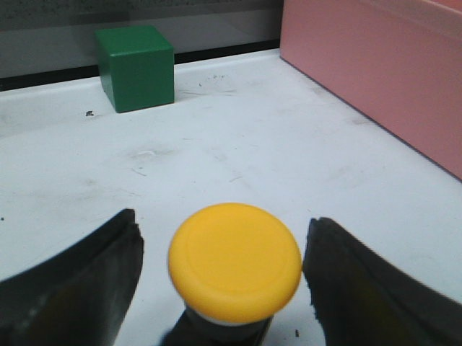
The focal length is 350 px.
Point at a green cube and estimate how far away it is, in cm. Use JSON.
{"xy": [135, 55], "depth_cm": 26.0}
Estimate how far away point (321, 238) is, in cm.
10.3
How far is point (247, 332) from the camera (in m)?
0.106
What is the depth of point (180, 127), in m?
0.276
